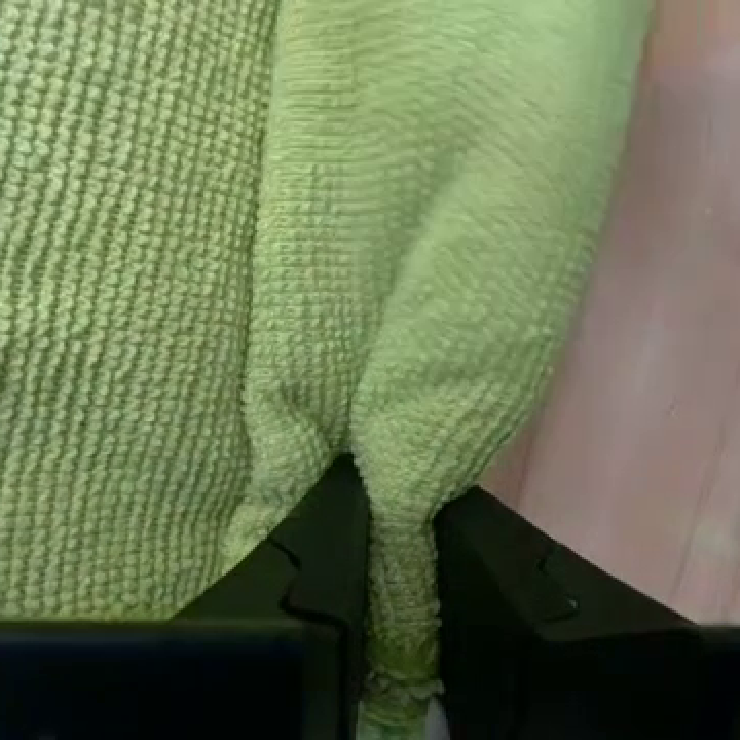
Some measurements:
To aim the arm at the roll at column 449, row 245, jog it 0.1 in to the right and 1.6 in up.
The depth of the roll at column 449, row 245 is 3.3 in.
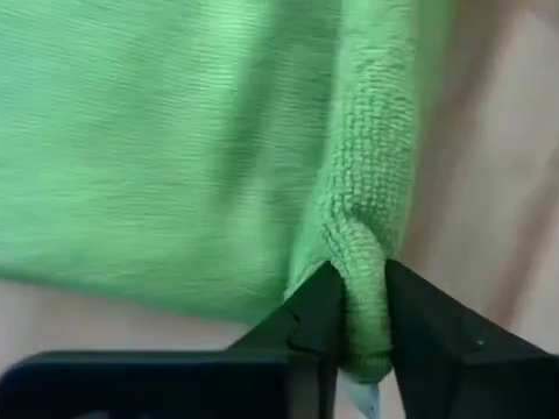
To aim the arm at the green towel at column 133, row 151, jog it 2.9 in to the left and 1.3 in up.
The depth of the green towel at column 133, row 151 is 4.7 in.
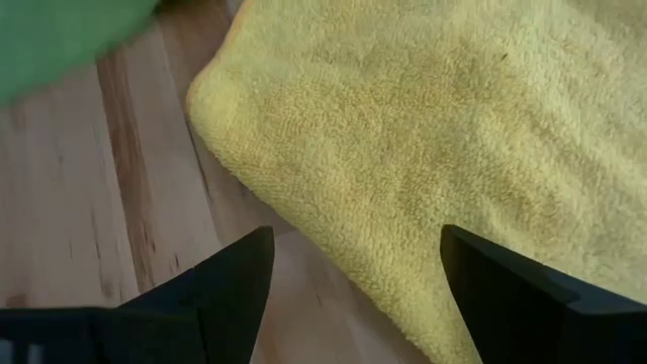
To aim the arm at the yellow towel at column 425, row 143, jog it 1.4 in to the right and 0.8 in up.
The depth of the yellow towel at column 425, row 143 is 6.0 in.
